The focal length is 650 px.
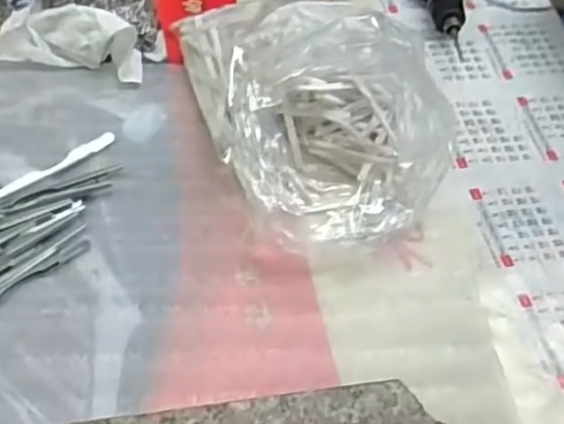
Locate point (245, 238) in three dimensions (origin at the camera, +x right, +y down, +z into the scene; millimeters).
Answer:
(-23, 17, 403)

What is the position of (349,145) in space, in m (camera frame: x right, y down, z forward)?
(0.046, -0.045, 0.449)

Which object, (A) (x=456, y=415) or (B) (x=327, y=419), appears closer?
(B) (x=327, y=419)

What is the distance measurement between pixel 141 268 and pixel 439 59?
306 mm

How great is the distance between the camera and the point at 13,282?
1.189 ft

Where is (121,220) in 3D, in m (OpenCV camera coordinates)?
(-0.100, 0.005, 0.397)

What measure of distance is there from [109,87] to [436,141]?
0.227m

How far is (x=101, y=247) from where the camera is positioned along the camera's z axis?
0.385 m

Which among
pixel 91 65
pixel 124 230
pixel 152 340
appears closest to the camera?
pixel 152 340

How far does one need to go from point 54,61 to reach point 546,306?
0.368m

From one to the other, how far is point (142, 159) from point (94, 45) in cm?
8.9

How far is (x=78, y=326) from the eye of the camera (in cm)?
35.5

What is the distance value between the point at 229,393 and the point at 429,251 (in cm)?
16.1

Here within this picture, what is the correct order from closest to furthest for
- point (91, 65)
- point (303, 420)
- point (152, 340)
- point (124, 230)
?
point (303, 420) → point (152, 340) → point (124, 230) → point (91, 65)

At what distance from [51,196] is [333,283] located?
0.182 m

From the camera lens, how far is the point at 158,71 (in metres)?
0.475

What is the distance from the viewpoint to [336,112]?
0.446m

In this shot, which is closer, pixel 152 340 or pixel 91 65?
pixel 152 340

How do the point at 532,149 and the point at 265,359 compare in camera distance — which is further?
the point at 532,149

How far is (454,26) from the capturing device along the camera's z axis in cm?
53.5

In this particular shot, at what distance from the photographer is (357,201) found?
0.412 meters

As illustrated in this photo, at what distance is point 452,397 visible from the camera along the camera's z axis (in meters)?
0.365

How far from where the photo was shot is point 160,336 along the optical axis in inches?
14.09
